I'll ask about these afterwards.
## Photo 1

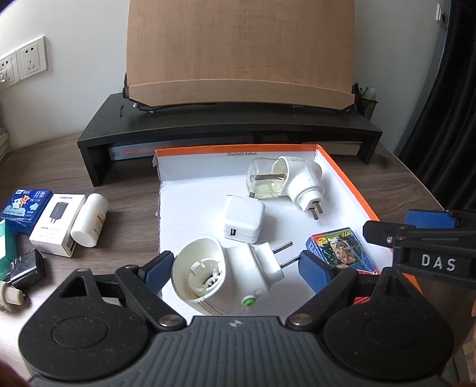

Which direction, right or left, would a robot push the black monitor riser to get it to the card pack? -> right
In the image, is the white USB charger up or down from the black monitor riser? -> down
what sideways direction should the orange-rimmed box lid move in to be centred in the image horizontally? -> left
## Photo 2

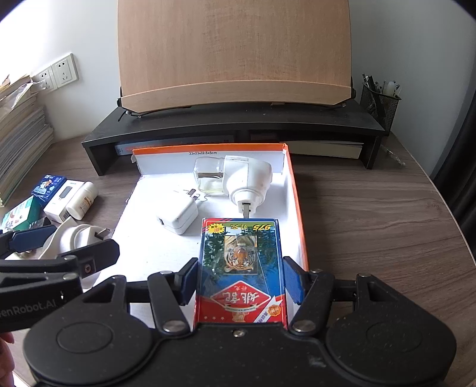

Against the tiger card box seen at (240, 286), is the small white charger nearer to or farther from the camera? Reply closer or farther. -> farther
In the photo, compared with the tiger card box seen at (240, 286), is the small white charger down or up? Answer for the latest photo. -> up
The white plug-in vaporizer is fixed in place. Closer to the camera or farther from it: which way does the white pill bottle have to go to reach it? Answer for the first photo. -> closer
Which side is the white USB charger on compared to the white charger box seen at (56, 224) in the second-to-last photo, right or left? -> right
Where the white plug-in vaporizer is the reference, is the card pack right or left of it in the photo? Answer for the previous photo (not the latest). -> right
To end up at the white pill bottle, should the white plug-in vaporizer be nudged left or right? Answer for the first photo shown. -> left
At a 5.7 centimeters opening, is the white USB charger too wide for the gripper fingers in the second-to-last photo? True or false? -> false
